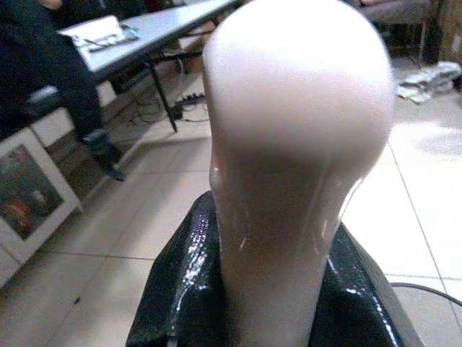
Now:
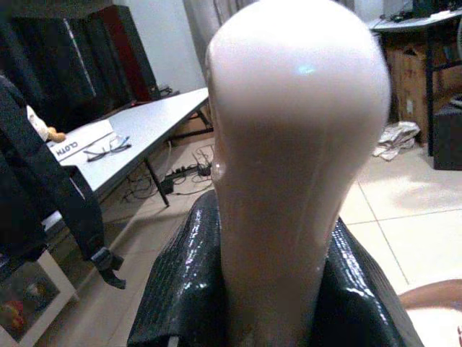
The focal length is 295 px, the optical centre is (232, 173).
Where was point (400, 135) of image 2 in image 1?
[437, 76]
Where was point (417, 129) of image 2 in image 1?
[459, 71]
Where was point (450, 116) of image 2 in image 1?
out of view
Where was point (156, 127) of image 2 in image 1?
[169, 27]
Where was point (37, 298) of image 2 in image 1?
[42, 205]
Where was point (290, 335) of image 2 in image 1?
on the gripper
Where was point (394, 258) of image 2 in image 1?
[410, 200]
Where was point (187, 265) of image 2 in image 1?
on the gripper
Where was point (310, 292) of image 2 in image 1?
on the gripper
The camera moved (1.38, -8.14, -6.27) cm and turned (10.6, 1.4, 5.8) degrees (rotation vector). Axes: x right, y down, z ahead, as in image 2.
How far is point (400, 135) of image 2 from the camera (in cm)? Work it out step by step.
Same point in image 1: (437, 76)
Lens distortion: small
Without the rotation = (437, 76) rotated by (-10.6, -1.4, -5.8) degrees = (410, 116)
Shift in y = 116 - 135 = -19 px
Pixels from centre = 116 - 173 = -57 px
Depth = (focal length * move down - pixels from centre * move ahead) / shift = (295 * (-8.14) - (-57) * (-6.27)) / (-19) = (-2401.3 - 357.39) / (-19) = -2758.69 / (-19) = 145.2 cm
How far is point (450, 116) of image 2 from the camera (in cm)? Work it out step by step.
Same point in image 1: out of view, so can't triangulate
Depth ≈ 112.5 cm
